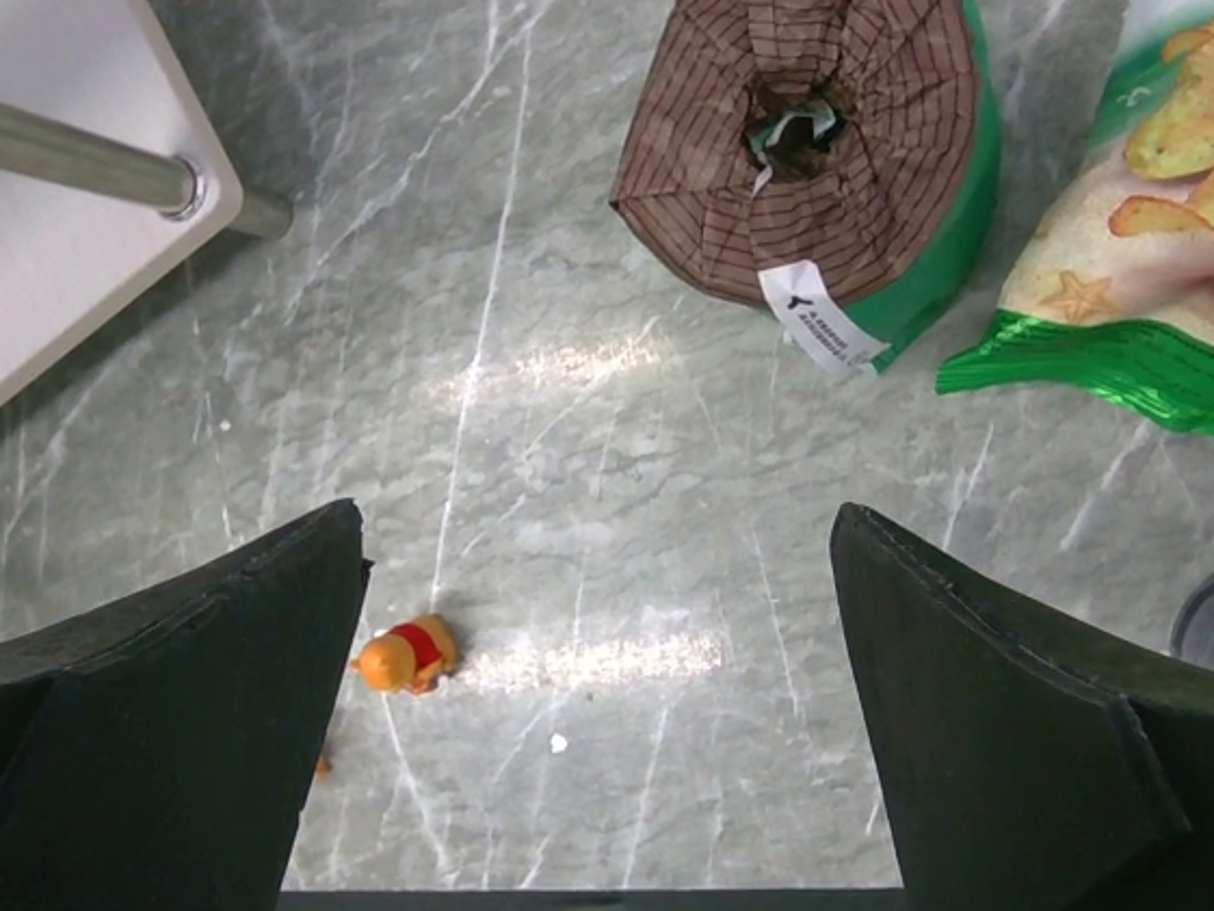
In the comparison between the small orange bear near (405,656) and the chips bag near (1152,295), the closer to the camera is the chips bag.
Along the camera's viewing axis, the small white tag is 28.0 centimetres out.
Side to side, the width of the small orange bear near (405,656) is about 4.6 centimetres.
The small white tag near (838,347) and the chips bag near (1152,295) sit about 9.8 centimetres from each other.
